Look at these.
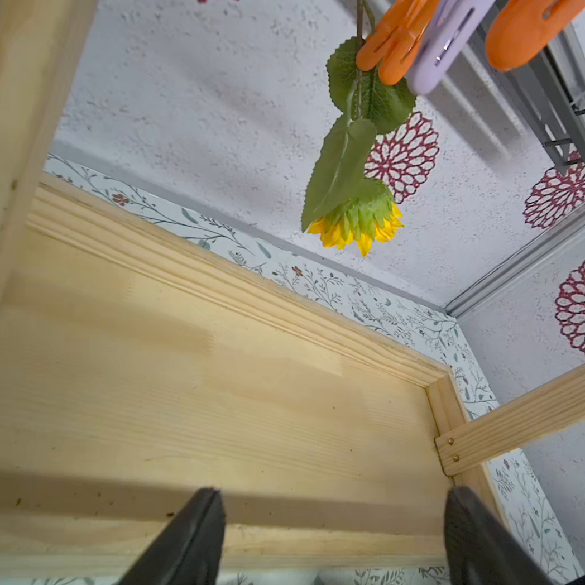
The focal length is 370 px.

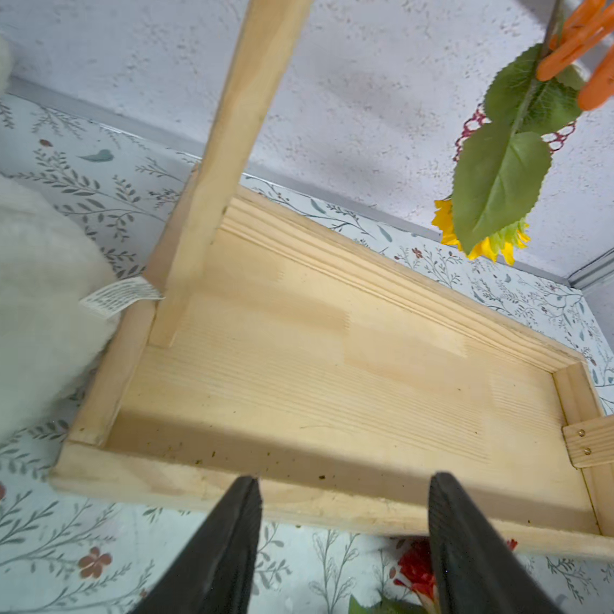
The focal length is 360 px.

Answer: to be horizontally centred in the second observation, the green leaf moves left.
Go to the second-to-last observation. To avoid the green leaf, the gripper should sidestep left.
